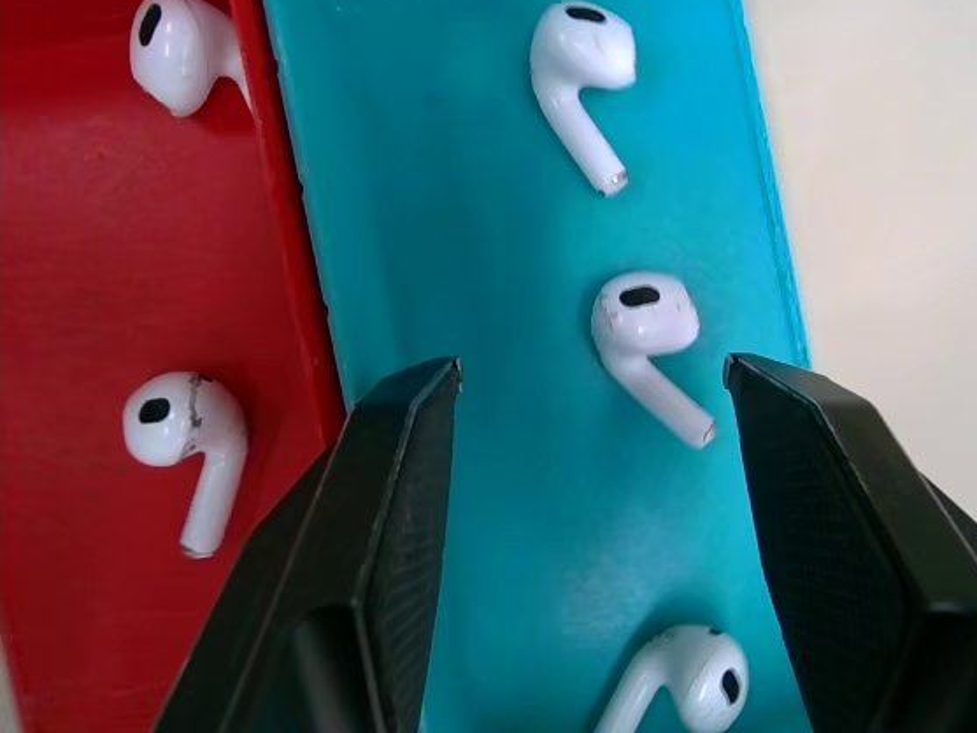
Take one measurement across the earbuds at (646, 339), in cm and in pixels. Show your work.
True span ≈ 2.8 cm
Edges: (637, 272), (659, 422)
Span in pixels = sqrt((659 - 637)^2 + (422 - 272)^2) = 152 px
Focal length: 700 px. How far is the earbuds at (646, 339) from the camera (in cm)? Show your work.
Distance = focal length * true span / span in pixels = 700 * 2.8 / 152 = 12.9 cm
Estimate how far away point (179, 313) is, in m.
0.137
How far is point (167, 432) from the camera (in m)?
0.117
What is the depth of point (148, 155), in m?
0.136
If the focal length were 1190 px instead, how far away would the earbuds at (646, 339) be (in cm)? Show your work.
Distance = focal length * true span / span in pixels = 1190 * 2.8 / 152 = 21.9 cm
